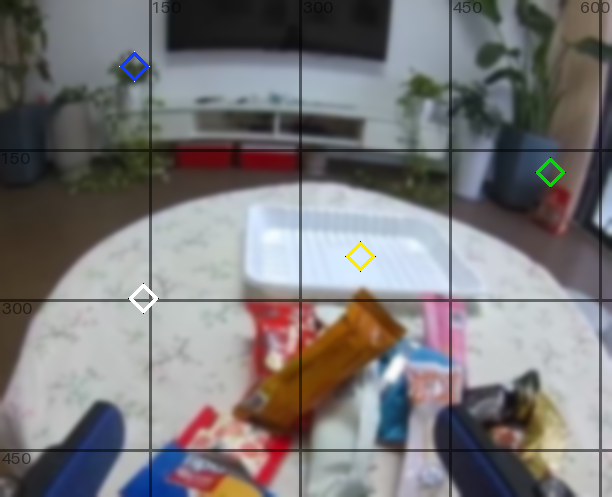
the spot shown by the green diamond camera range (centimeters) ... 213
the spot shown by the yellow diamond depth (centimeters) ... 49
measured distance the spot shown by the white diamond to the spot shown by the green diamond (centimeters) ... 259
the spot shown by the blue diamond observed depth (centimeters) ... 185
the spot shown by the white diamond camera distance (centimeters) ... 37
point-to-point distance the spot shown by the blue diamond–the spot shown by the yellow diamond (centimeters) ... 202
